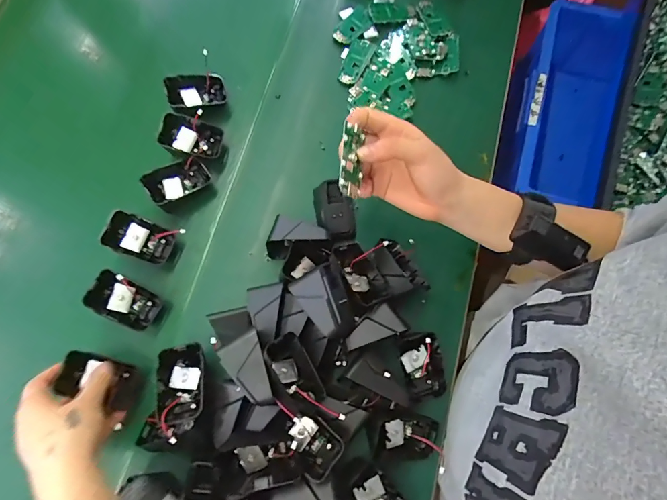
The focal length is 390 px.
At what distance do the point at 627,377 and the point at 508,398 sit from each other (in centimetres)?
9.5

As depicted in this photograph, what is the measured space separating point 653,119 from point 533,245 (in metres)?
0.418

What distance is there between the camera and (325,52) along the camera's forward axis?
1.645ft

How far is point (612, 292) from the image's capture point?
24.4 cm

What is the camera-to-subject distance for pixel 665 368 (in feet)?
0.624

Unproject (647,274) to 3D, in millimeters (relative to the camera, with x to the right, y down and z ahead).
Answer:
(189, 14, 233)

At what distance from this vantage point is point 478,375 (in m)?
0.367

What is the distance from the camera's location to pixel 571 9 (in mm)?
672

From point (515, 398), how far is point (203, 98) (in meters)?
0.460

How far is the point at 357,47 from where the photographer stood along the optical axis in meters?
0.493

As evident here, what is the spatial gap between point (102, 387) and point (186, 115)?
303mm

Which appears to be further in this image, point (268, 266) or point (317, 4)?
point (317, 4)

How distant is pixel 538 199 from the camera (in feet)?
1.246

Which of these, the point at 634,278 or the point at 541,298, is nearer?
the point at 634,278

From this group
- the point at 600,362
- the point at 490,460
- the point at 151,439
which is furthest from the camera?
the point at 151,439

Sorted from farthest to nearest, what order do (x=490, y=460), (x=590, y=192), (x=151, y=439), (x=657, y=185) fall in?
(x=590, y=192), (x=657, y=185), (x=151, y=439), (x=490, y=460)

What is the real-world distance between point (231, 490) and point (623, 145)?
67.4 centimetres

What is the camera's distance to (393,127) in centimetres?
36.2

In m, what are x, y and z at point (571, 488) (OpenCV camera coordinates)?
(0.125, 0.126, 0.205)

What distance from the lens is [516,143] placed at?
2.219 ft

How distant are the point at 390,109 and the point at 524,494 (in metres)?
0.413

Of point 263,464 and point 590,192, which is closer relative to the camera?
point 263,464

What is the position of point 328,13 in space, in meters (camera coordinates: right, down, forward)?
(-0.007, -0.315, 0.515)
